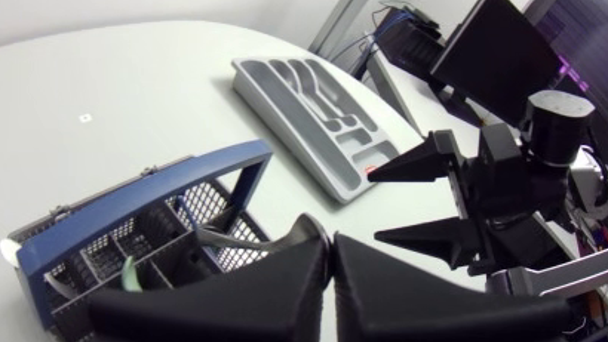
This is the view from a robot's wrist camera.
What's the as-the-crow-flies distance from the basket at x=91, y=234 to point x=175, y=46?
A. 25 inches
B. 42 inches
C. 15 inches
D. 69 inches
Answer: A
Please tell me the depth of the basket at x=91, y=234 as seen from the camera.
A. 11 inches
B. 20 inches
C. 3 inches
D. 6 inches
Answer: D
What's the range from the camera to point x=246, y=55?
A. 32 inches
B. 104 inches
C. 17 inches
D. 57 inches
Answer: A
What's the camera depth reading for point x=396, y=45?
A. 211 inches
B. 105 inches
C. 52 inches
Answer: C
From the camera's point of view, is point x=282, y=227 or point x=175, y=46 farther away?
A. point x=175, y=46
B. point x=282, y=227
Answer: A
